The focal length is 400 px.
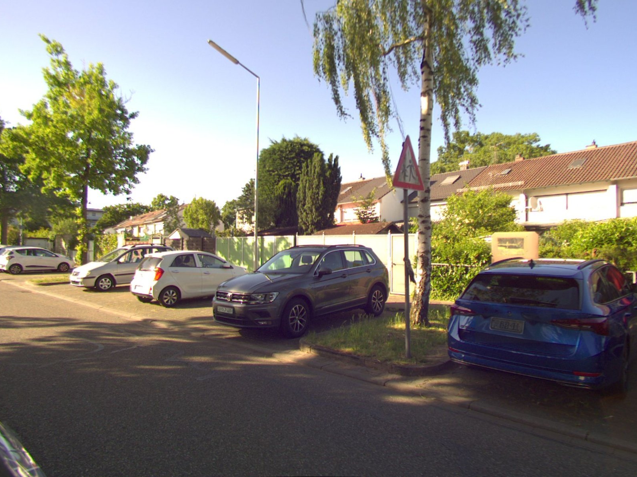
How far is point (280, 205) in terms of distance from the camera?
20.3 meters

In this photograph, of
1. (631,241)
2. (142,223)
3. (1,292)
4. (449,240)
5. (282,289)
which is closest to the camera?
(282,289)

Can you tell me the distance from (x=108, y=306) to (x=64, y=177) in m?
9.34

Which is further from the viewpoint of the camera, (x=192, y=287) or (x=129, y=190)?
(x=129, y=190)

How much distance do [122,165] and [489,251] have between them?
641 inches

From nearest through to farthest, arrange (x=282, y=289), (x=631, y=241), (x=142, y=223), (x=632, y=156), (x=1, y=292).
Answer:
(x=282, y=289) → (x=631, y=241) → (x=1, y=292) → (x=632, y=156) → (x=142, y=223)

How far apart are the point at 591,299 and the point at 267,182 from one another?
21.9m

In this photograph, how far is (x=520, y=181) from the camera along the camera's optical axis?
89.2 feet

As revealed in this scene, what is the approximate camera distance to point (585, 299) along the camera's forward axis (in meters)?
3.88

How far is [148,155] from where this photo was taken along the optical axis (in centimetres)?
1911

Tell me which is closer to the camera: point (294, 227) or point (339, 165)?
point (339, 165)

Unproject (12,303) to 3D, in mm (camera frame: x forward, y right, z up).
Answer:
(11066, -8578, -1772)

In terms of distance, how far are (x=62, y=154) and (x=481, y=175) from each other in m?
28.5

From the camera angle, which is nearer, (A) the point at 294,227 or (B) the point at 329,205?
(B) the point at 329,205

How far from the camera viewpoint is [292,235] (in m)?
17.5

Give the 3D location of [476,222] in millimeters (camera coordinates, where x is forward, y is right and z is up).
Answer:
(12725, 5038, 489)

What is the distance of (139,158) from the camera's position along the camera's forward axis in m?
18.6

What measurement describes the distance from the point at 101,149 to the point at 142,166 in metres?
1.98

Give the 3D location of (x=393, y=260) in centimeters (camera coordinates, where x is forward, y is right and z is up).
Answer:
(1227, 232, -67)

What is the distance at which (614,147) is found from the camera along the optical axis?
2606 centimetres

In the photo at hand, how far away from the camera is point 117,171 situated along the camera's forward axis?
1825 cm

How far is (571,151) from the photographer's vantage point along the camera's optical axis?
93.7ft

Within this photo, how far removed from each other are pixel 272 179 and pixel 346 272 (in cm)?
1736
